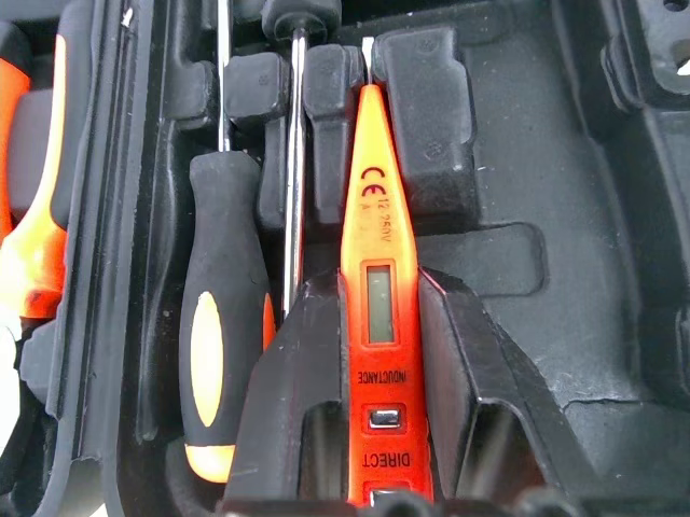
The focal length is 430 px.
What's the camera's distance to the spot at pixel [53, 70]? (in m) approx. 0.146 m
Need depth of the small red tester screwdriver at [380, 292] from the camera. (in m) approx. 0.092 m
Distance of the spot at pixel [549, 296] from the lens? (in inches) approx. 4.2 in
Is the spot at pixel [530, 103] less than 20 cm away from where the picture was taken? yes
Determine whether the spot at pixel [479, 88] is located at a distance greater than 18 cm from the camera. no
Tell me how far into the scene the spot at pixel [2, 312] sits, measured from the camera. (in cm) approx. 11.7 cm
